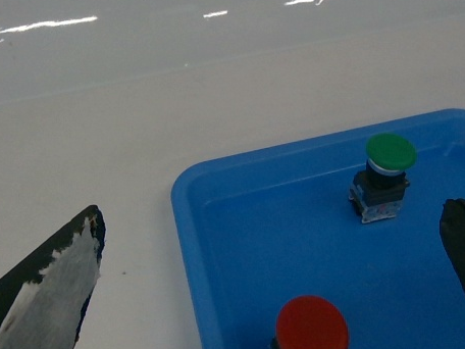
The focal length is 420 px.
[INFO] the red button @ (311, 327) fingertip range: 14 cm
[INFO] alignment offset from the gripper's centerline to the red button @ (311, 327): right 3 cm / down 13 cm
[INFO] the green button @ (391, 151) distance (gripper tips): 23 cm
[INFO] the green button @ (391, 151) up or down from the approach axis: down
